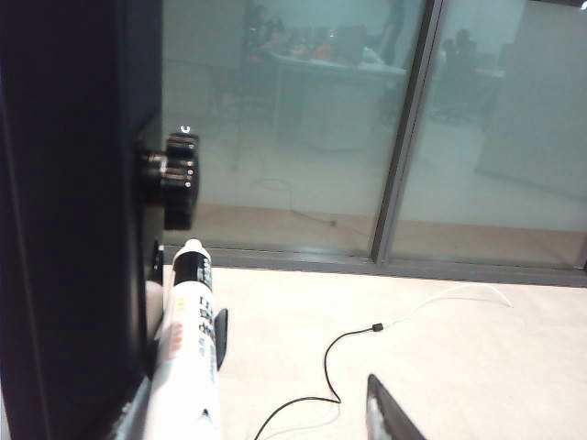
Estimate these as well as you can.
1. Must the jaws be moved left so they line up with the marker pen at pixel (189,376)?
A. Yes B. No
A
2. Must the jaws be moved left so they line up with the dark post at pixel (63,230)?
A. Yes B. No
A
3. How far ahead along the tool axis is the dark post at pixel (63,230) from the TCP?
0.5 cm
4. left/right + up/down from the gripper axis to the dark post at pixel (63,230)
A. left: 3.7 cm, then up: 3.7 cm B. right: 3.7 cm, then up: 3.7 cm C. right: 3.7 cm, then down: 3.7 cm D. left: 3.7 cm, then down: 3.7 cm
A
